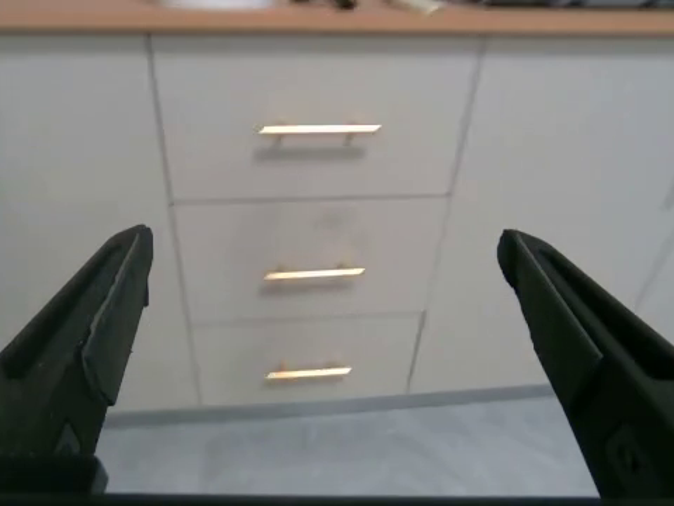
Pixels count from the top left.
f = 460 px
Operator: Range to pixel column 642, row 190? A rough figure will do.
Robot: Somewhere near 76 cm.
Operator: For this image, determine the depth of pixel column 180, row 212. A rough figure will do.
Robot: I'd estimate 64 cm.
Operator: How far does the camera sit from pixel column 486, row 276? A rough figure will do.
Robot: Approximately 81 cm.
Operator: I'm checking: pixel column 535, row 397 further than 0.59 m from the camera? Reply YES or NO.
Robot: YES
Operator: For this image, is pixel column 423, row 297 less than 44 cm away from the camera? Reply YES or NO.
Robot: NO
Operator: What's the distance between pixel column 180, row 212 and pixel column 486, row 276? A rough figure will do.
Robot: Around 52 cm, point to point.
